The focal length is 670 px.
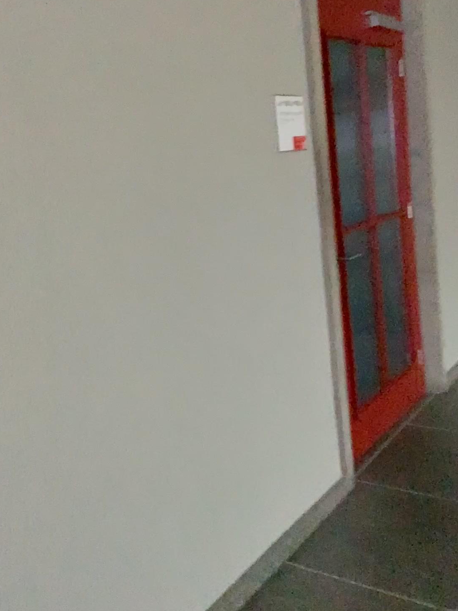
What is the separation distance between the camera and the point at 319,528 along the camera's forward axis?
107 inches

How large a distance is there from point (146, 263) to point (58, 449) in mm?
561

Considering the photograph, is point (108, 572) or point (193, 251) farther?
point (193, 251)

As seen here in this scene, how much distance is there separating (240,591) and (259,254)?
3.79 ft

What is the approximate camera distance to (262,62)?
240 centimetres

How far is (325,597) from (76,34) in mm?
1920

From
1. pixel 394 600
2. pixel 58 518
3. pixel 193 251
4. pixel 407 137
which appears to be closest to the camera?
pixel 58 518

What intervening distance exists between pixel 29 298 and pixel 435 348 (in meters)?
2.90

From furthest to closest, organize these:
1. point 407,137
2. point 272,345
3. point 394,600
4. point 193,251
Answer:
point 407,137, point 272,345, point 394,600, point 193,251

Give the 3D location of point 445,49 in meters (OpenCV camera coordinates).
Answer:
(1.33, -1.57, 4.02)

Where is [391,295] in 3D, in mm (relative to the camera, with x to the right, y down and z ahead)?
(927, -59, 3813)

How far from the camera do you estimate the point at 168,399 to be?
2048mm

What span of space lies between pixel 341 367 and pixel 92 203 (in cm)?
157

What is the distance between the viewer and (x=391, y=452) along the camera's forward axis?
3.28 meters

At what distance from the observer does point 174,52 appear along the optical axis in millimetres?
2000

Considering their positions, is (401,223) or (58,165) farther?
(401,223)

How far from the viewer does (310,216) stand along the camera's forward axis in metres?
2.71

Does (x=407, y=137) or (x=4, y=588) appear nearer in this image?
(x=4, y=588)

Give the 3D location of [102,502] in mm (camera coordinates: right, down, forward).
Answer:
(-337, 525, 1839)

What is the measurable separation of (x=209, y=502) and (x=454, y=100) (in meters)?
3.13

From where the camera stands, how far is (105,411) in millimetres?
1835

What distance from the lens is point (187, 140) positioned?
2.07 meters

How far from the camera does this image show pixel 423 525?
267cm
